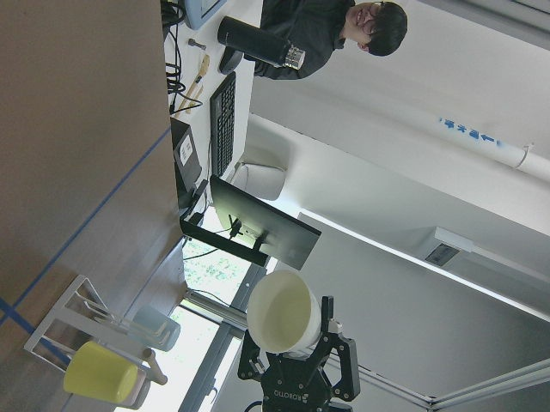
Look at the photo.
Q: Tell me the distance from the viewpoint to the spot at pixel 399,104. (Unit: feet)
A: ~8 feet
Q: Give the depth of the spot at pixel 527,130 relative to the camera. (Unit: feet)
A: ~8 feet
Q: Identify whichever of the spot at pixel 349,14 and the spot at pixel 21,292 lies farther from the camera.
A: the spot at pixel 349,14
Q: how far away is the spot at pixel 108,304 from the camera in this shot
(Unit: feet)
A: ~3 feet
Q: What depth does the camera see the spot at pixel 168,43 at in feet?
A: ~3 feet
